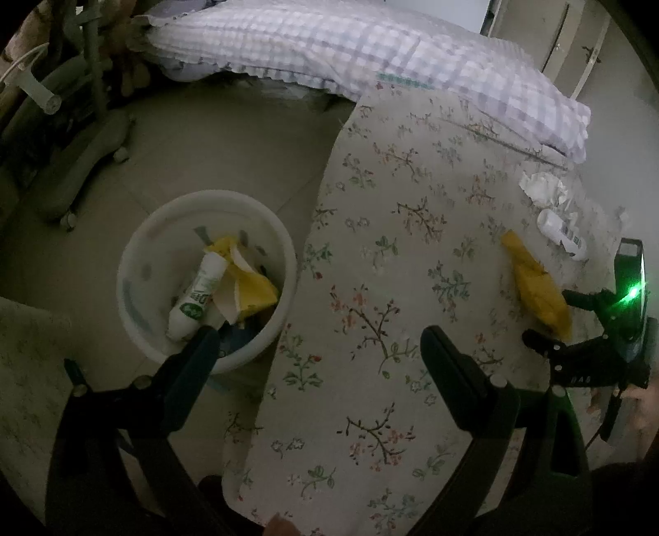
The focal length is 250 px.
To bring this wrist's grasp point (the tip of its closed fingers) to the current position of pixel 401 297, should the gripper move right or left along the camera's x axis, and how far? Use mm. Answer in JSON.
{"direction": "right", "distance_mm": 67}

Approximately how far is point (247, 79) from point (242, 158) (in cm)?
50.2

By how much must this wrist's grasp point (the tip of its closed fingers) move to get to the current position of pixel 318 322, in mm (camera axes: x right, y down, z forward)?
(-1, 12, 57)

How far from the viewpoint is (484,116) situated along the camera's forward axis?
296mm

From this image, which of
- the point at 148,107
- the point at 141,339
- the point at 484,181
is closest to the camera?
the point at 141,339

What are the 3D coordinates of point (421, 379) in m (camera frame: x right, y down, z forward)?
(0.077, 0.090, 0.165)

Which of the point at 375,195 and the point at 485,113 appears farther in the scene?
the point at 485,113

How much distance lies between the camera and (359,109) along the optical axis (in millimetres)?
310

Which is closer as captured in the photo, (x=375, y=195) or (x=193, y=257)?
(x=375, y=195)

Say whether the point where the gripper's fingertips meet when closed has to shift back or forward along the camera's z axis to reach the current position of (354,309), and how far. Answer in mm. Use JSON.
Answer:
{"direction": "forward", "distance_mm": 62}

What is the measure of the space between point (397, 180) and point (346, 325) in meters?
0.164

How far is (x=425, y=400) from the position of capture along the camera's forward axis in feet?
0.516

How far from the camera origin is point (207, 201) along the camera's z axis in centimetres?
25.0

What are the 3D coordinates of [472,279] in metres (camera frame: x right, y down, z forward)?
(0.142, 0.018, 0.205)

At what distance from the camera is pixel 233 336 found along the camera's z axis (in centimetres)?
27.2

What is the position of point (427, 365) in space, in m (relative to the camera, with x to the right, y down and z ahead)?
(0.047, 0.046, 0.097)

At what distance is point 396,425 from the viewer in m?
0.149

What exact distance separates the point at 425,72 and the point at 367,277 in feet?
1.374

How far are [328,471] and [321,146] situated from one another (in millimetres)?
780

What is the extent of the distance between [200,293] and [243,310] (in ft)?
0.185

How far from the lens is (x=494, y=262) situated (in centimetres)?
21.6

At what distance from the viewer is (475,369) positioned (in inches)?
2.85

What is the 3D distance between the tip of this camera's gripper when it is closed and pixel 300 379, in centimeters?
6.5

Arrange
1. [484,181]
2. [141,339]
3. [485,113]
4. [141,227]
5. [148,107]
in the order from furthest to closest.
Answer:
[148,107] → [485,113] → [484,181] → [141,227] → [141,339]

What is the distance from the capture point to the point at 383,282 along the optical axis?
0.203 meters

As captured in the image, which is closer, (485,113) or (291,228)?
(485,113)

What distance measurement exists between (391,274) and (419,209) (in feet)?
0.266
